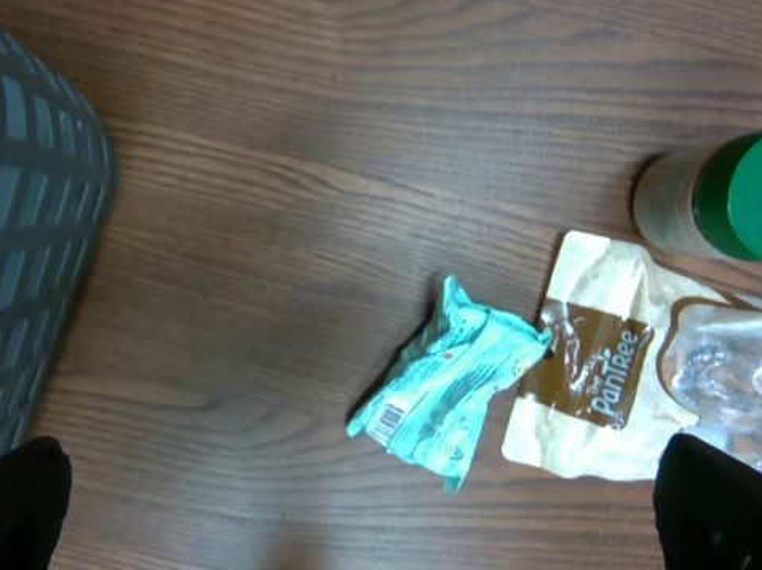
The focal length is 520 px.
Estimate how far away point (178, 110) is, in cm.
32.0
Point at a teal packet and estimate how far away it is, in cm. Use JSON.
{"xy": [476, 348], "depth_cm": 30.7}
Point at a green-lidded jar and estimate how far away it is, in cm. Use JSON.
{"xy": [746, 200], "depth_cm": 24.8}
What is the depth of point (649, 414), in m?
0.327
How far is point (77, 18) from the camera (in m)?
0.313
